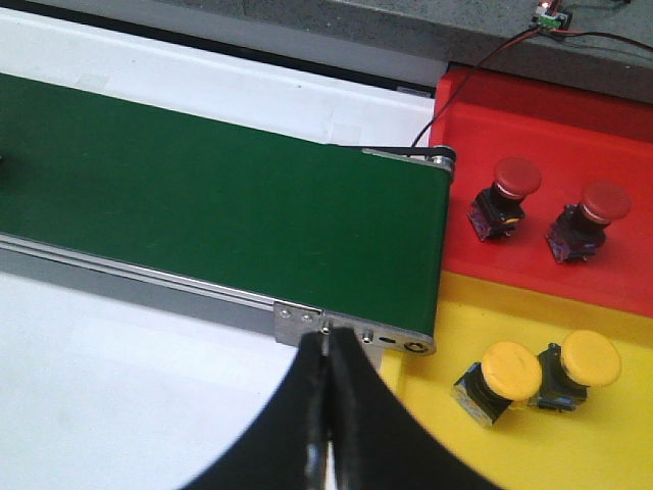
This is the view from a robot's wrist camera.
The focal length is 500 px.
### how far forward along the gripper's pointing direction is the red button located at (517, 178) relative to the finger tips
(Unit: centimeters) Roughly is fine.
Looks like 30 cm.

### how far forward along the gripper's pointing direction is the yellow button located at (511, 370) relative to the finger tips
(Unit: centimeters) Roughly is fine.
Looks like 17 cm.

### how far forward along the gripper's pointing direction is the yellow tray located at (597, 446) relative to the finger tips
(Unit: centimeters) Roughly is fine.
Looks like 20 cm.

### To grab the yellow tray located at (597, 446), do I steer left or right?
Right, judging by the image.

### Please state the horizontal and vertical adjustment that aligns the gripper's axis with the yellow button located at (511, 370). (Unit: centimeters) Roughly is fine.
Shift 11 cm right and 12 cm down.

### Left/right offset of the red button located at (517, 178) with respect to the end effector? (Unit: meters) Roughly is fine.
0.15 m right.

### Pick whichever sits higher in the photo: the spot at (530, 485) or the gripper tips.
In the photo, the gripper tips appear higher than the spot at (530, 485).

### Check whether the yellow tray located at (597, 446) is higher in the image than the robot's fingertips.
No.

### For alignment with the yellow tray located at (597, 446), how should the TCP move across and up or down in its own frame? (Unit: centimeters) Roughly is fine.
Go 20 cm right and 20 cm down.

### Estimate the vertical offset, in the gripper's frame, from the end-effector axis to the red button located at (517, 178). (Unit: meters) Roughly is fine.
Go 0.03 m down.

